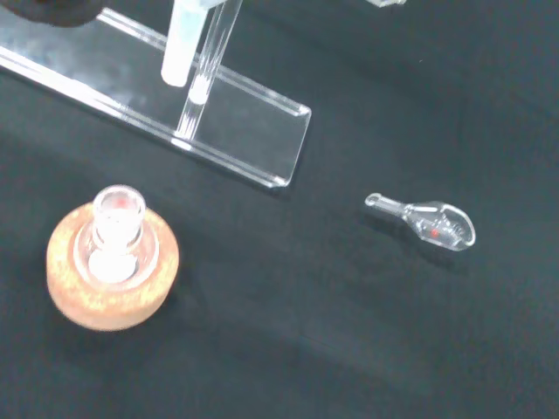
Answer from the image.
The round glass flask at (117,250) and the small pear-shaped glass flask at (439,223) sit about 0.29 m from each other.
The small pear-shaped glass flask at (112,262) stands 0.09 m high.
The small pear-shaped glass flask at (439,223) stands 0.02 m high.
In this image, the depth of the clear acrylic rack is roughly 0.45 m.
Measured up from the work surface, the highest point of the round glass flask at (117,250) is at 0.09 m.
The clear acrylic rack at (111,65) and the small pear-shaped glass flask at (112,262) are 0.20 m apart.
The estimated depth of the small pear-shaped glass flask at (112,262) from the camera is 0.32 m.
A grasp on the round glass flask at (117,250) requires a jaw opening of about 0.05 m.
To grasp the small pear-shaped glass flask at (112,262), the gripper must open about 0.08 m.
